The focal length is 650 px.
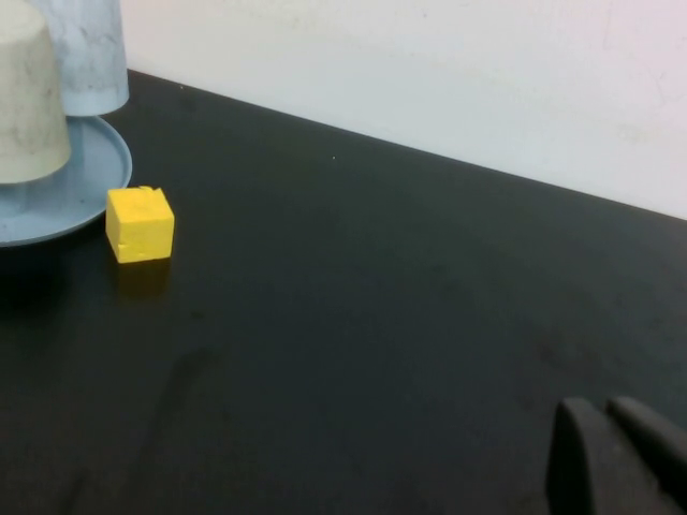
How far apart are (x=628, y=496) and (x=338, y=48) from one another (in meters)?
0.464

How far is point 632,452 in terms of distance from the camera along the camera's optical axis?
0.304 feet

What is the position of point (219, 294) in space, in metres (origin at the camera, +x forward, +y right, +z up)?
(0.370, -0.066, -0.017)

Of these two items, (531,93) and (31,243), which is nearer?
(31,243)

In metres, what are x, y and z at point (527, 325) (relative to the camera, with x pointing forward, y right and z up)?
(0.425, 0.126, -0.040)

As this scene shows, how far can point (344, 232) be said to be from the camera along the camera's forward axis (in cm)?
44.3

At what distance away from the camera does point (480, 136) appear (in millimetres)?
543

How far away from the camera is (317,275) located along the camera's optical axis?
40.5 centimetres

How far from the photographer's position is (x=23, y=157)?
31.7 cm

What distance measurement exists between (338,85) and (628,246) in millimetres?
269

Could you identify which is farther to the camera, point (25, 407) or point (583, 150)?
point (583, 150)

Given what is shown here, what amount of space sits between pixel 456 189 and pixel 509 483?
0.256 meters

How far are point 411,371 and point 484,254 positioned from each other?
0.137 meters

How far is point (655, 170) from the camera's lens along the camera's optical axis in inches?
21.85

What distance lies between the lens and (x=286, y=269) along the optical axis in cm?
40.0

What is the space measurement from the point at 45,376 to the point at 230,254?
0.130 meters

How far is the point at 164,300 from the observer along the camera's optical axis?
14.01 inches

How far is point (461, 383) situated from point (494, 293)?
90 millimetres

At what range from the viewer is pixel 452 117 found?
0.532 metres

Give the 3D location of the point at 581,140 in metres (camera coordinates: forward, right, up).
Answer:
(0.539, 0.203, 0.103)
